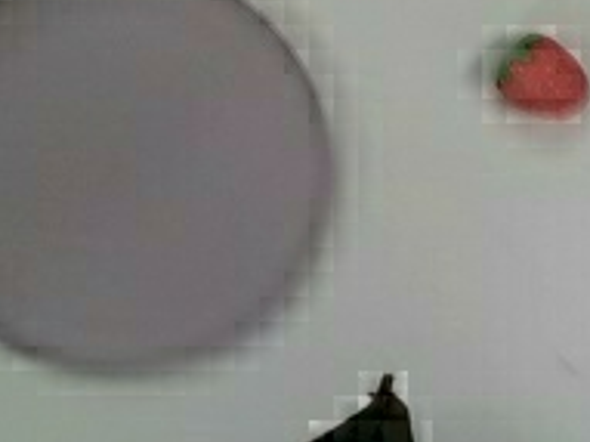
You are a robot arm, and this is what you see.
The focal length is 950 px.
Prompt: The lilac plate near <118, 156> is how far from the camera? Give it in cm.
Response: ~49.0cm

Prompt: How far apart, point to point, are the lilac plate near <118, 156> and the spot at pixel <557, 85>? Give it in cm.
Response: ~23.7cm

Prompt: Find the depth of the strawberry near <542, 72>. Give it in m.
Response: ~0.517m

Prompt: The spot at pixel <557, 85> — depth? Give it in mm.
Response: ~517mm

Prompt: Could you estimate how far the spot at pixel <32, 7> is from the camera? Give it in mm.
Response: ~489mm

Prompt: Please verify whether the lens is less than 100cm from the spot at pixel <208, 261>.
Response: yes

